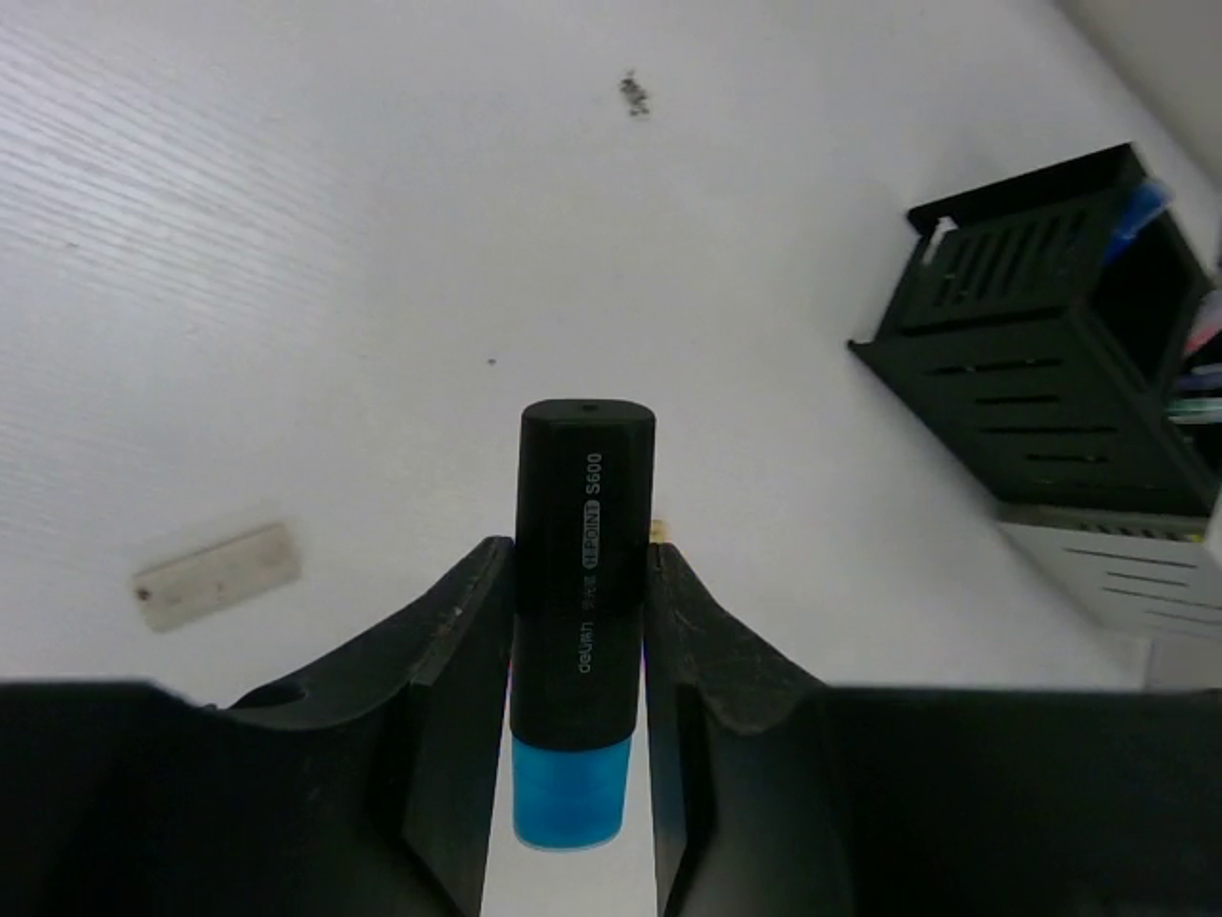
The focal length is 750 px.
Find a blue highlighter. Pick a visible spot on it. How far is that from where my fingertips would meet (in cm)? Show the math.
Where the fingertips would meet: at (576, 555), depth ≈ 14.9 cm
Blue highlighter: at (587, 449), depth ≈ 13.2 cm
Forward = object depth - fingertip depth = 13.2 - 14.9 = -1.7 cm
Right of the fingertips ≈ 0.3 cm
Down from the fingertips ≈ -2.1 cm
Distance = √(forward² + right² + down²) = √((-1.7)² + 0.3² + (-2.1)²) = 2.7 cm
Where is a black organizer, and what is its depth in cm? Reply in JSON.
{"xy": [1033, 352], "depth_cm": 36.3}
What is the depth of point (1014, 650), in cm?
53.7
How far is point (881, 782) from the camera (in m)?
0.032
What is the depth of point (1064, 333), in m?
0.342
